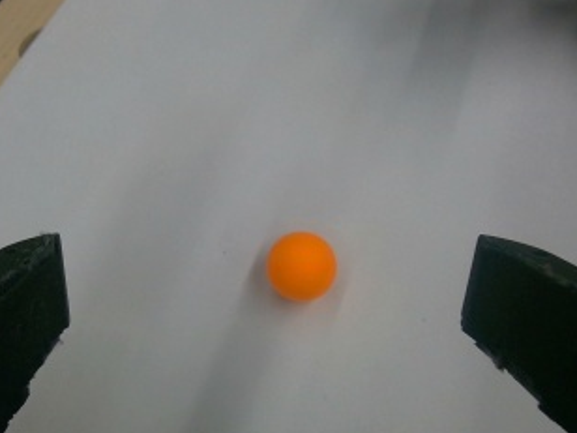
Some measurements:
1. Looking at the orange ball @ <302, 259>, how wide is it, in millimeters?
39 mm
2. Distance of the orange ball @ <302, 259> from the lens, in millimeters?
227 mm
